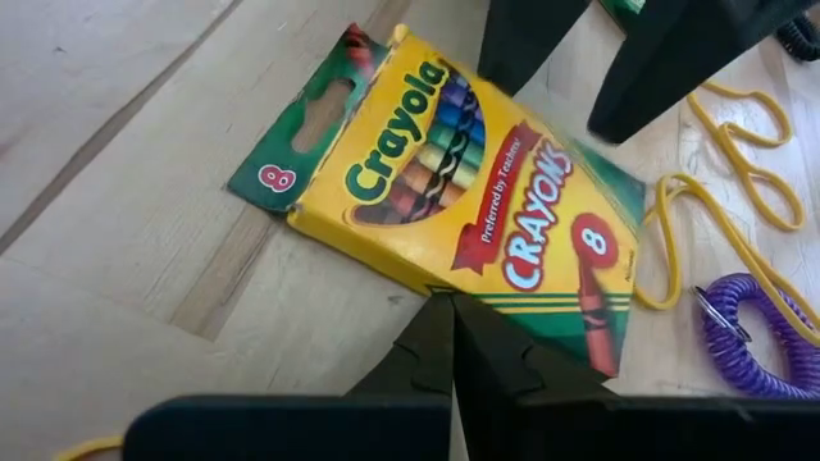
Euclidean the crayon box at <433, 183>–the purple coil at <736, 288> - 13.2 centimeters
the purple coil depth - 15.5 centimeters
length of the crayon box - 10.9 centimeters
